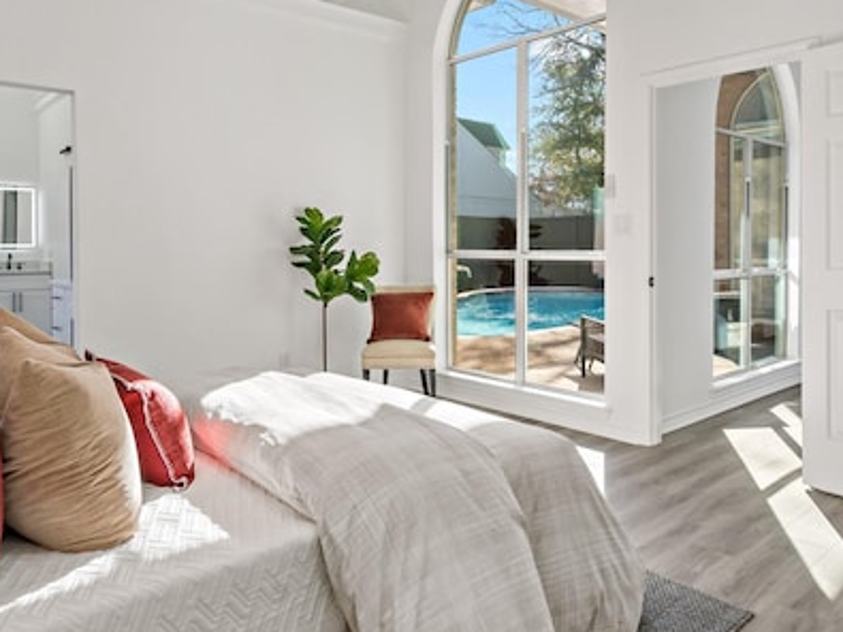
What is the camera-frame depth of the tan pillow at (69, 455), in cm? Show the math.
Opposite edges: (75, 361), (74, 553)
Actual size across the line of sight: about 38.1 cm
Apparent size = sqrt((75 - 74)^2 + (553 - 361)^2) = 192 px
Focal length: about 700 px
Distance from the camera = focal length * actual size / apparent size = 700 * 38.1 / 192 = 138.9 cm
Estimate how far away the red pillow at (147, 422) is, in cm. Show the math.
Opposite edges: (115, 360), (176, 489)
Actual size across the line of sight: about 35.5 cm
Apparent size = sqrt((176 - 115)^2 + (489 - 360)^2) = 143 px
Distance from the camera = focal length * actual size / apparent size = 700 * 35.5 / 143 = 173.8 cm
